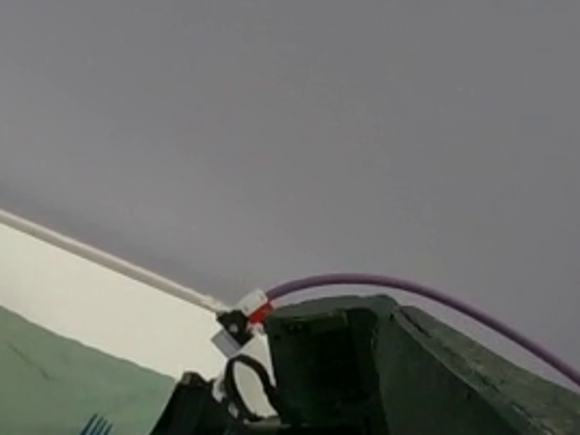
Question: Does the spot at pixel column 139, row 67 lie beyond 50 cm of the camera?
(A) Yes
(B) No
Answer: A

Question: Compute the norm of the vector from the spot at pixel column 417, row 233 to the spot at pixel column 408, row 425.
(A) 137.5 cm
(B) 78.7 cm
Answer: B

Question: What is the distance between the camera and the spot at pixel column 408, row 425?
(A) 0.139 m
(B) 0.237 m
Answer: A

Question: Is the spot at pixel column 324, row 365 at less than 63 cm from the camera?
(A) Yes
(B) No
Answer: A

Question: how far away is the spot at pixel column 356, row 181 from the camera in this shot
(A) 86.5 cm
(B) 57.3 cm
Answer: A

